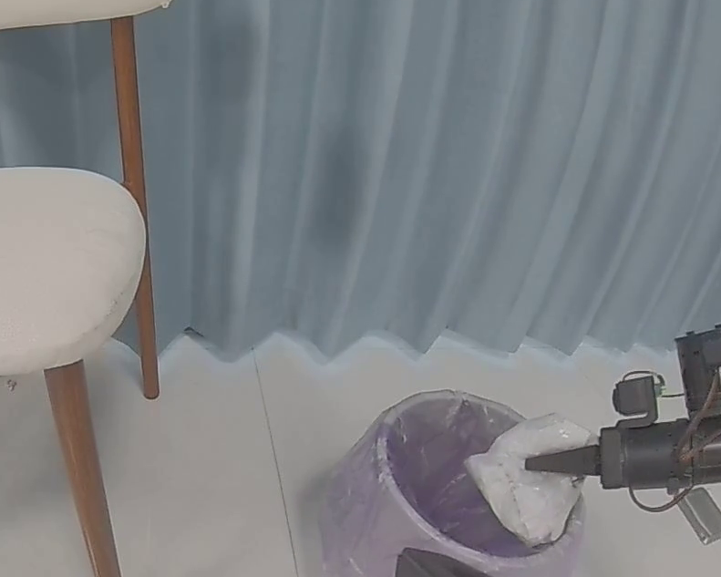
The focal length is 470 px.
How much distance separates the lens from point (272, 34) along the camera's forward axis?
630 mm

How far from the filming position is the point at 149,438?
0.676m

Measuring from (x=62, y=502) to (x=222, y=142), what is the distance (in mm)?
605

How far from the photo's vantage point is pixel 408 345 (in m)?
1.052

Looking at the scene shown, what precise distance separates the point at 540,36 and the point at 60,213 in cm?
86.1

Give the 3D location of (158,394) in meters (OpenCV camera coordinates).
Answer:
(-0.344, 0.186, 0.759)

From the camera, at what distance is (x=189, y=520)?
0.576 metres

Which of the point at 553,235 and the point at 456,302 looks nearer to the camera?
the point at 553,235

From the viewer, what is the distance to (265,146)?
70.9 cm

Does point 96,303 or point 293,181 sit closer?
point 96,303

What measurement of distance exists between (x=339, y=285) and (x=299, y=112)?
309mm

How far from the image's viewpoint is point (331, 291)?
89.1 centimetres

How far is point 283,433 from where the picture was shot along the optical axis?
773 millimetres

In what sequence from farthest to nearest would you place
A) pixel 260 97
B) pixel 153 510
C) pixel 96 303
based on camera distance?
pixel 260 97, pixel 153 510, pixel 96 303

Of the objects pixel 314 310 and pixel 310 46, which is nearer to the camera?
pixel 310 46

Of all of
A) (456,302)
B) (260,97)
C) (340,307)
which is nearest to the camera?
(260,97)

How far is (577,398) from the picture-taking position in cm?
107.5

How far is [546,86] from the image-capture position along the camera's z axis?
883 mm

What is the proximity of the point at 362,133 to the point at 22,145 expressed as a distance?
0.525m

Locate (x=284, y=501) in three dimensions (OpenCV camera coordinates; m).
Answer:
(-0.096, 0.312, 0.655)

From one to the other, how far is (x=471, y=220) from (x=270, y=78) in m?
0.437

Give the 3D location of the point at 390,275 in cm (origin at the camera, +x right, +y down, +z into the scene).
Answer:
(6.1, -2.6, 99.3)

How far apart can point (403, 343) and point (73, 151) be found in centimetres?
75.9
